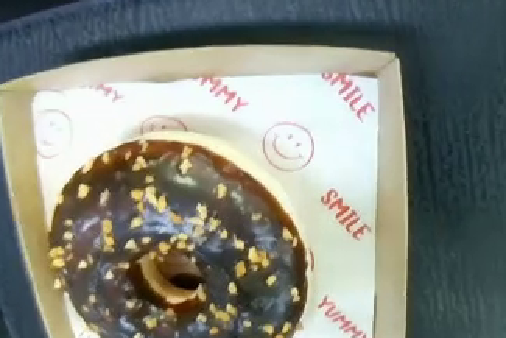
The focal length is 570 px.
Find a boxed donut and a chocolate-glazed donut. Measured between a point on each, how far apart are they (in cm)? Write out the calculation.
Boxed donut: pixel (209, 193), depth ≈ 16.6 cm
Chocolate-glazed donut: pixel (178, 256), depth ≈ 17.8 cm
Difference in the image plane ≈ 2.3 cm
Depth difference = 17.8 − 16.6 = 1.2 cm
Distance = √(difference in the image plane² + depth difference²) = √(2.3² + 1.2²) = 2.6 cm
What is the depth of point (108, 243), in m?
0.17
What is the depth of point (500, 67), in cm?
17.7
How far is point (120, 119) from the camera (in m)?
0.17
